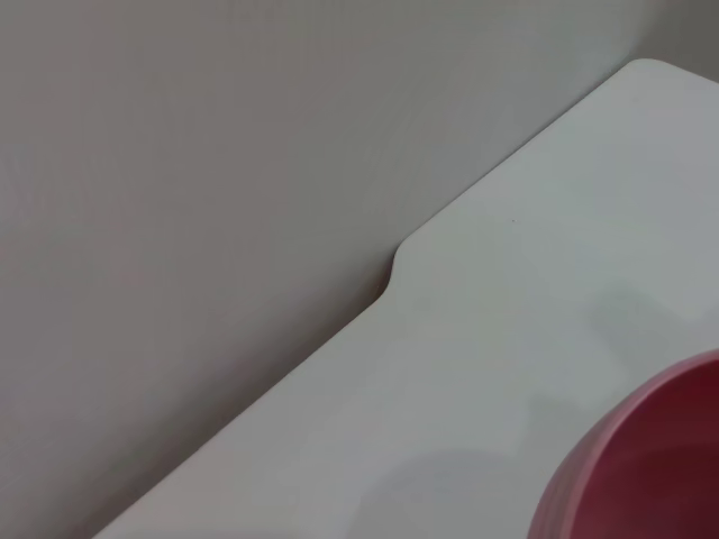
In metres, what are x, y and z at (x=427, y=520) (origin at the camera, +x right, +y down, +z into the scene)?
(0.039, 0.129, 0.358)

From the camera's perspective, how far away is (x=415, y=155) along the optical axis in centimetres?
45.2

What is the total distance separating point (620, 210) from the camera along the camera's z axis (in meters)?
0.526

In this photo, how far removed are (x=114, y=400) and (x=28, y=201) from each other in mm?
134

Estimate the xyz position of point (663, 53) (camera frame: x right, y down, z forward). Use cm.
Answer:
(33.0, -23.3, 73.4)

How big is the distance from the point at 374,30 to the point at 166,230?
14.6 centimetres

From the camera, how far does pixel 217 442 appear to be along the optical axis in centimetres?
39.3

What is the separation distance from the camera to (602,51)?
0.611 meters

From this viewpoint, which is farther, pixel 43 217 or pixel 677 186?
pixel 677 186

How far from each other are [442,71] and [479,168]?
13.5 cm

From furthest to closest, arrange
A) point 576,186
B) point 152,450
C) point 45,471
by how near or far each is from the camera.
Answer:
point 576,186 > point 152,450 > point 45,471

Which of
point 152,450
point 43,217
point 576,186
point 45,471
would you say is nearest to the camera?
point 43,217

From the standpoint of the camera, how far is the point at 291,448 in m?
0.388

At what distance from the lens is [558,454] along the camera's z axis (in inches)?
15.14

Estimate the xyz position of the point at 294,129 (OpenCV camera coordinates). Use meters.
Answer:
(-0.029, -0.072, 0.343)

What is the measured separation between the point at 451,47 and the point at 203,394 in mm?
255

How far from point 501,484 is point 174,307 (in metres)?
0.198

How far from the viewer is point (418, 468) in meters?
0.378

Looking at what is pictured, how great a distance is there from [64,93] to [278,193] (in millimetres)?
137

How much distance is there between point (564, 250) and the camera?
49.6 cm

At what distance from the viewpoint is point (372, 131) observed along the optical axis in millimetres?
398

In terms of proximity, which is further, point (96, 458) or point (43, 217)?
point (96, 458)

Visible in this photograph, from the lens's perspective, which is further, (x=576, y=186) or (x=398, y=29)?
(x=576, y=186)
